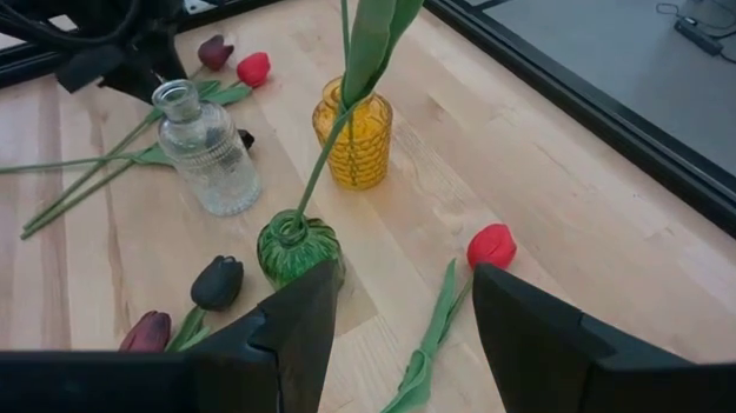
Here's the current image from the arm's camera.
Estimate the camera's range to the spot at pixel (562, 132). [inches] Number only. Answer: 16.1
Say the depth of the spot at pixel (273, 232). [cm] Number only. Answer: 27.7
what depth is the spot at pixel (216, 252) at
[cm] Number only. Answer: 35.1
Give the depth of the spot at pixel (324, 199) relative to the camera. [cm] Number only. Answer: 37.9
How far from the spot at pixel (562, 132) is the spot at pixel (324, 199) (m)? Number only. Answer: 0.266
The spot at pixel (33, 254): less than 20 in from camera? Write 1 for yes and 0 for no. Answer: 1
